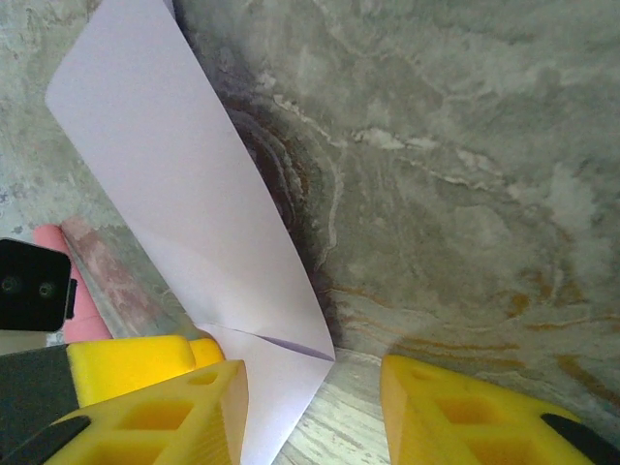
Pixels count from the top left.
TCP lateral offset to the pink pen:
left: 18.7 centimetres
the paper near x=184, y=213 left-right relation to gripper:
left
depth reading for the pink pen:
31.4 centimetres
